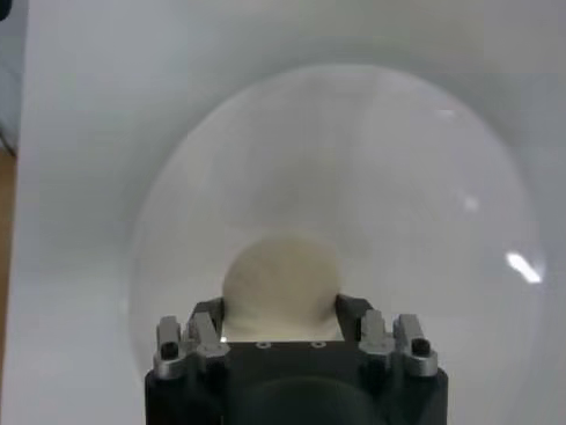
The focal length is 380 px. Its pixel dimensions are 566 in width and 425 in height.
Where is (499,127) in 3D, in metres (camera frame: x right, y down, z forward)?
(0.176, -0.069, 0.318)

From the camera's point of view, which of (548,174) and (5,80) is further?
(5,80)

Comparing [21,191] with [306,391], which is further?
[21,191]

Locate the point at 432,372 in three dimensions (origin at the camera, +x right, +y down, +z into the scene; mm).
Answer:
(58, 62, 150)

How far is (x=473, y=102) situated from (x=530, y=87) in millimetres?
55

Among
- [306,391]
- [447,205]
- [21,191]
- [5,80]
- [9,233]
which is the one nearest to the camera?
[306,391]

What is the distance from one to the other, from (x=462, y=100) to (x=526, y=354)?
0.221 metres

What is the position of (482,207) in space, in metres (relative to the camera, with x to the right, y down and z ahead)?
(0.156, -0.004, 0.307)

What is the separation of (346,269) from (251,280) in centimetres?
9.1

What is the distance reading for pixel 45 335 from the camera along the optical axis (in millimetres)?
244

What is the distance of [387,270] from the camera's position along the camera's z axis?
0.296 meters

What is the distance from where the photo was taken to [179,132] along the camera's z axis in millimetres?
260

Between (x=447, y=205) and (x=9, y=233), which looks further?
(x=9, y=233)

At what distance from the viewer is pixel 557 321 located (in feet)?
1.119

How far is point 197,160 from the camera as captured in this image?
0.253m

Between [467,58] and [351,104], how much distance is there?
0.368 ft

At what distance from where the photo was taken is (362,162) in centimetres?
28.6

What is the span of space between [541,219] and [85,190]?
36.1 centimetres

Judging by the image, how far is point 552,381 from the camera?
34.3cm

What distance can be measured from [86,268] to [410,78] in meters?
0.262

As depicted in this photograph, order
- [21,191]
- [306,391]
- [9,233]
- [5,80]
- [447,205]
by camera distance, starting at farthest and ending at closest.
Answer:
[9,233] → [5,80] → [447,205] → [21,191] → [306,391]

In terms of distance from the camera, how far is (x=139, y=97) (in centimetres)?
25.3

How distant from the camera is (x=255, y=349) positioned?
15.7 centimetres
